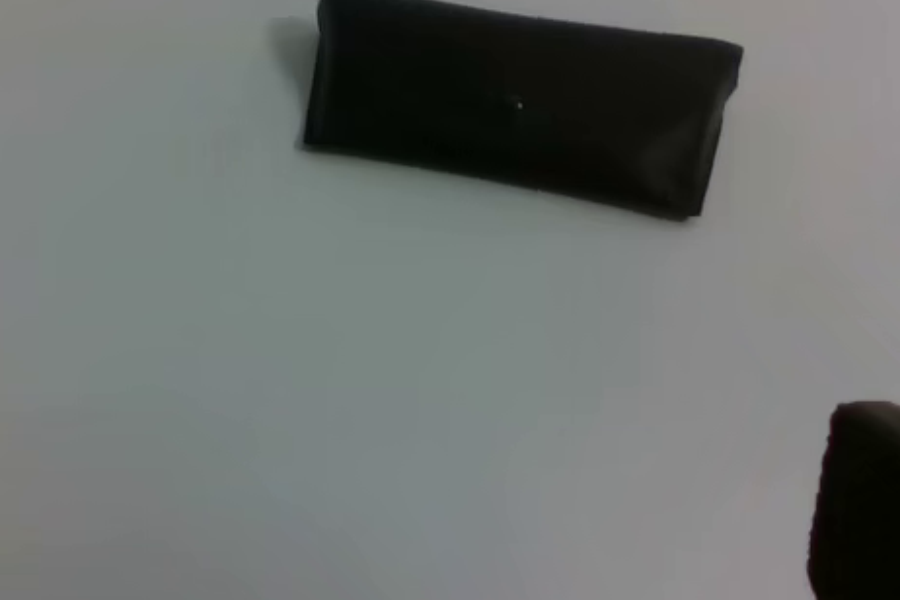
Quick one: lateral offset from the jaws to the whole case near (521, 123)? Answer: 9.2 cm to the right
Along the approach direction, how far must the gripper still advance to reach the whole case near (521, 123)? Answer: 35.4 cm
